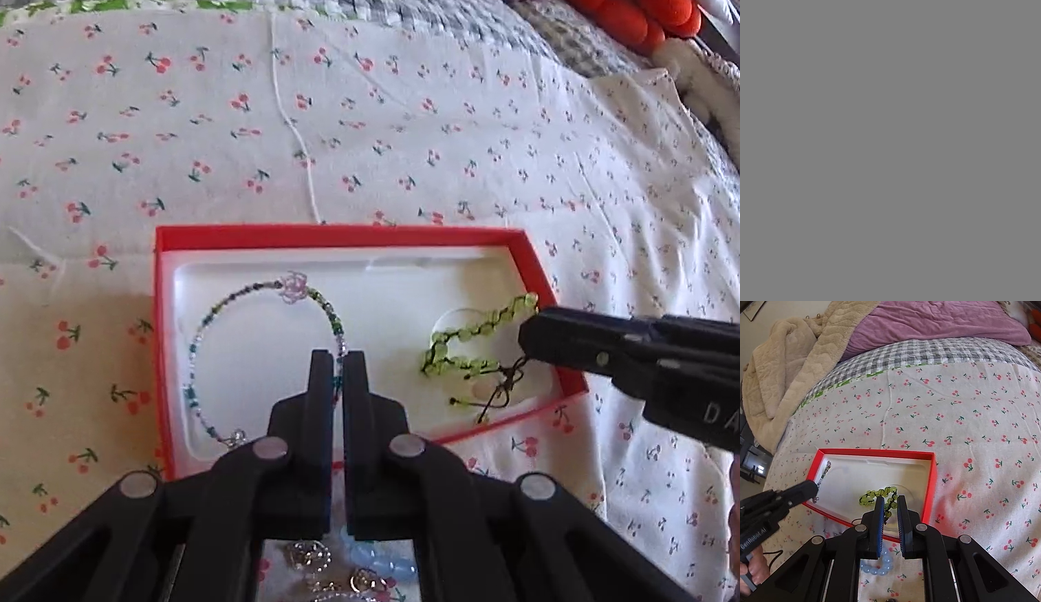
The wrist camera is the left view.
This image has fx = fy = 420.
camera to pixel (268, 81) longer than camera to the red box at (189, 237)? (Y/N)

Y.

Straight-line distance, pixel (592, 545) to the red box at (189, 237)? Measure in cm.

The distance is about 15.3 cm.

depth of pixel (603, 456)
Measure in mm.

Somewhere near 229 mm.

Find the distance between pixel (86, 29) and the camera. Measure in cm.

Pixel (86, 29) sits about 18.9 cm away.

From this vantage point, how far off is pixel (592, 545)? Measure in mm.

Depth: 55 mm.

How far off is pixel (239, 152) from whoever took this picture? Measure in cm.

Estimated at 21.6 cm.

